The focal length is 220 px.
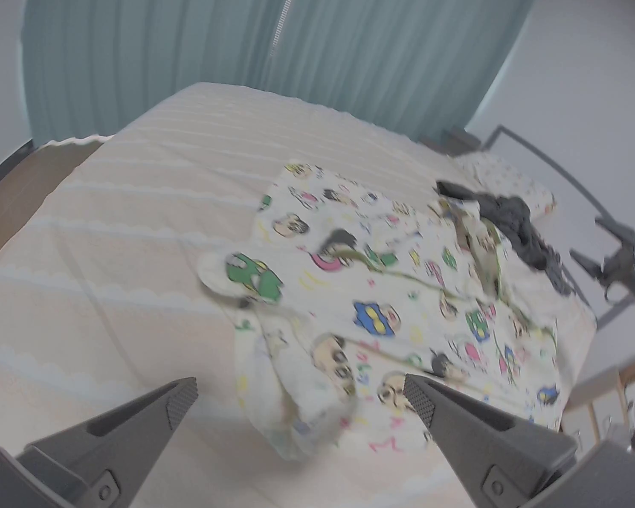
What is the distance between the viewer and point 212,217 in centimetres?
23.2

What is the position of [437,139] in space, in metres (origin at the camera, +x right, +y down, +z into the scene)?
(1.075, -1.029, 1.742)

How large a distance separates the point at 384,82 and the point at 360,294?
1.608 metres

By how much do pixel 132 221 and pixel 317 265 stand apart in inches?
7.98

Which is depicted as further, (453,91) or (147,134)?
(453,91)

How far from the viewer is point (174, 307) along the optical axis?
148mm

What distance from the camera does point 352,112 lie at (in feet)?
4.429

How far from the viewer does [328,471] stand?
0.103 m

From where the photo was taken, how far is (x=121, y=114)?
0.941 metres

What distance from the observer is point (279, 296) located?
0.165 meters

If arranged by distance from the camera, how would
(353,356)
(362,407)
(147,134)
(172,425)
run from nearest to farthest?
(172,425) → (362,407) → (353,356) → (147,134)

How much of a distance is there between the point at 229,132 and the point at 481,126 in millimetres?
2018

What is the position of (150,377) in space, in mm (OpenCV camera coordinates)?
(-109, 80, 107)

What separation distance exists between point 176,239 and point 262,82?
1.346 metres

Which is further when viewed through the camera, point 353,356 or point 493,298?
point 493,298

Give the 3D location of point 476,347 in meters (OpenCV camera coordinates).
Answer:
(0.195, 0.108, 0.222)

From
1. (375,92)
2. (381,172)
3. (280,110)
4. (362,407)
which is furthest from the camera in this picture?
(375,92)

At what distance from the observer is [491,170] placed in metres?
1.198

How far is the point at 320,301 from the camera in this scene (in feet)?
0.599

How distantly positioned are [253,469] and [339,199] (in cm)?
33.4

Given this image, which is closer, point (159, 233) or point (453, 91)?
point (159, 233)

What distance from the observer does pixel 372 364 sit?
0.163m

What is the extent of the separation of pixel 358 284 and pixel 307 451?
14.4 cm
